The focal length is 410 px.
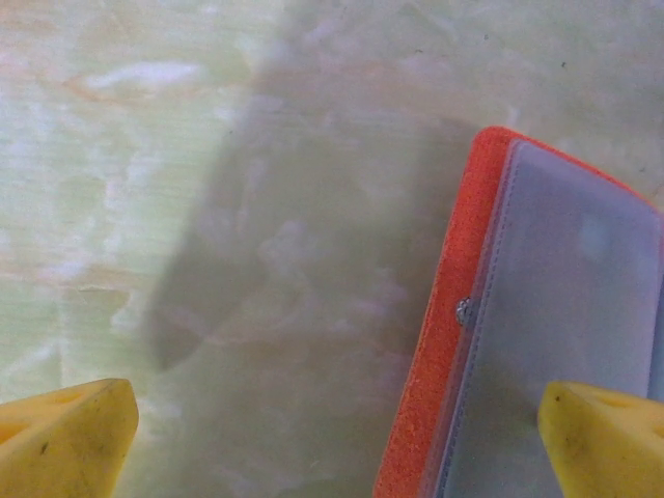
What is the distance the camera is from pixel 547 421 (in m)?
0.092

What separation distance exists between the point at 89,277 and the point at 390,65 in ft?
0.345

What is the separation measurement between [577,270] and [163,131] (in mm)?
116

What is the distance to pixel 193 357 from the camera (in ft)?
0.339

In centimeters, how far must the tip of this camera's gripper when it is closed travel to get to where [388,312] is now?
2.6

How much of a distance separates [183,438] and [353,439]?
0.140 feet

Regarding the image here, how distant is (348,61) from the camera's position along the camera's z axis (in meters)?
0.124

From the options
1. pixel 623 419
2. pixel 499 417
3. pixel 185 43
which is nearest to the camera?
pixel 623 419

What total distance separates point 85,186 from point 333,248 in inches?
2.67

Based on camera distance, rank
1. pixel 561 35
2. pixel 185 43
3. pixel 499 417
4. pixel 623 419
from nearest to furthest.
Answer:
pixel 623 419 → pixel 499 417 → pixel 185 43 → pixel 561 35

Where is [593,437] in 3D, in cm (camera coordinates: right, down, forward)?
(4.9, 3.6, 7.6)

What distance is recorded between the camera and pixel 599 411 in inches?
2.93

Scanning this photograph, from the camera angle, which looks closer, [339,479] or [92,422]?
[92,422]

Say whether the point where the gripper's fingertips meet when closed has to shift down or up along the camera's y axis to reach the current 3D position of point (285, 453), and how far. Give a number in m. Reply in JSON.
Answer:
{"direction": "down", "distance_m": 0.022}

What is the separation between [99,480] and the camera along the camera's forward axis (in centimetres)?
8.2

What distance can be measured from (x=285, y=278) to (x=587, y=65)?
0.125 meters

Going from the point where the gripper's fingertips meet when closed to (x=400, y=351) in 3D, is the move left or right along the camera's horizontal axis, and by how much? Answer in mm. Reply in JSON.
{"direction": "right", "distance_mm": 18}

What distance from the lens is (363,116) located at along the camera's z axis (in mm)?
122

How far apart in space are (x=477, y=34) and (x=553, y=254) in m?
0.079

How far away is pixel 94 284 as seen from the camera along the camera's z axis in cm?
10.3

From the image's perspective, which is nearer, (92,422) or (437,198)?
(92,422)

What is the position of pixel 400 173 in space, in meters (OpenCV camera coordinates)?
(0.020, -0.022, 0.121)

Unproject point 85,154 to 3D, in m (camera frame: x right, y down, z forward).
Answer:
(-0.066, -0.025, 0.108)

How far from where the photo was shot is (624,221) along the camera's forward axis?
0.108 metres

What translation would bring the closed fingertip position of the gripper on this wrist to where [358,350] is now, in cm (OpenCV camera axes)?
(0.6, -0.2, 1.5)

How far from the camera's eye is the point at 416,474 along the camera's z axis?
0.293 ft
